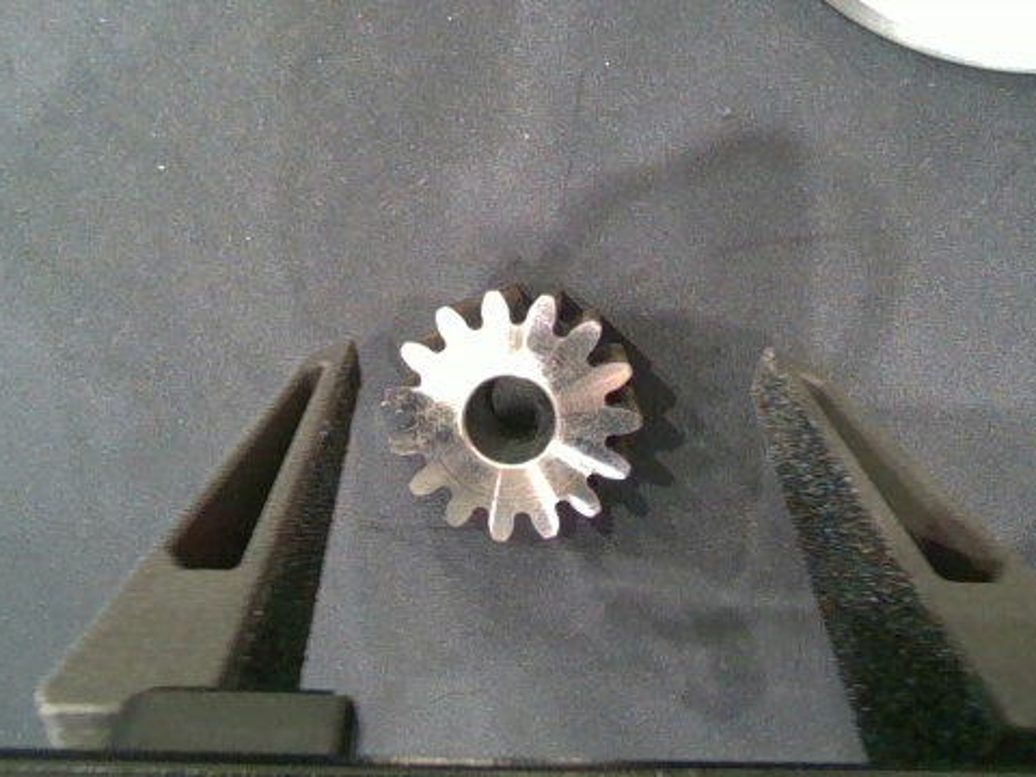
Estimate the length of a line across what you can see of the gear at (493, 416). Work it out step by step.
Actual size ≈ 3.9 cm
Edge pixels: (409, 416), (639, 416)
Apparent size = 639 - 409 = 230 px
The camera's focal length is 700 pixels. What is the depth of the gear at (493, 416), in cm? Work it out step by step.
Distance = focal length × actual size / apparent size = 700 × 3.9 / 230 = 11.9 cm
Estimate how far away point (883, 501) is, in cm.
8.7
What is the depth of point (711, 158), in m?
0.127
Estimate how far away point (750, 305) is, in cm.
13.1
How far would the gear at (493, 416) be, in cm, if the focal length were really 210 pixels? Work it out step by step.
Distance = focal length × actual size / apparent size = 210 × 3.9 / 230 = 3.6 cm
